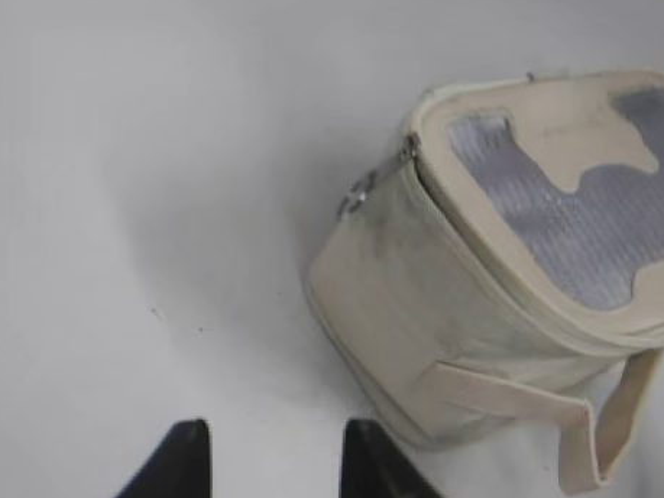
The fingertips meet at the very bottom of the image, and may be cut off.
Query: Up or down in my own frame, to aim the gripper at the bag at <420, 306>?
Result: Down.
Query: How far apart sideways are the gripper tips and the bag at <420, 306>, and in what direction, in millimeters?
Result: Right 68 millimeters.
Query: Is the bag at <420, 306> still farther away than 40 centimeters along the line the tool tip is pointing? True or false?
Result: False.
